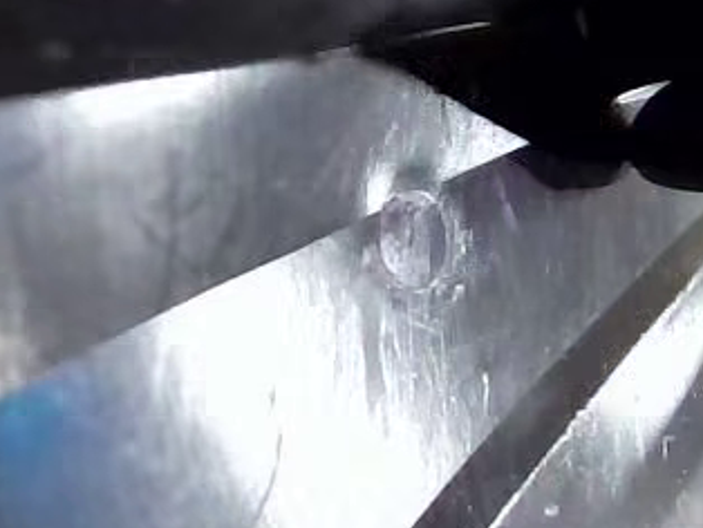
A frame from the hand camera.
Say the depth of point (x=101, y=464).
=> About 8 cm.
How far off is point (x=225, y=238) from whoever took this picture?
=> About 9 cm.
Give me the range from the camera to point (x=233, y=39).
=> About 9 cm.
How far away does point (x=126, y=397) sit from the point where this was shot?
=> About 8 cm.
